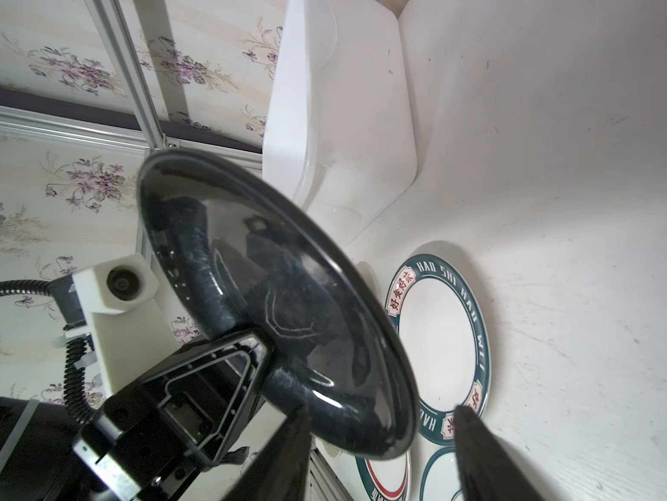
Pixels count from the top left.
how much do i slide the jaws over and up or down so they're lined up on the plastic bin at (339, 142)
In meters, please. left 0.038 and up 0.054
